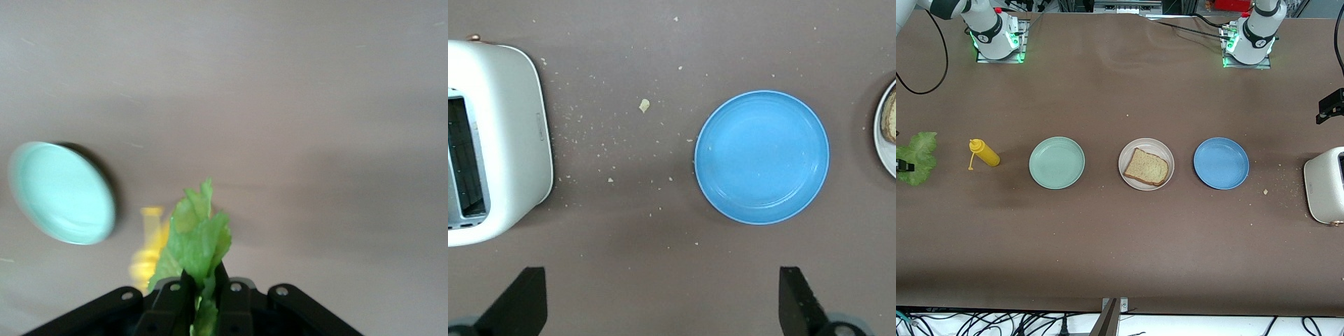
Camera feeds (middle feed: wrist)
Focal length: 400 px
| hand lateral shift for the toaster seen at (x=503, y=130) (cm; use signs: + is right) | -19.1 |
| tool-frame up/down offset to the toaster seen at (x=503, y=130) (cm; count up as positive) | 3.3 |
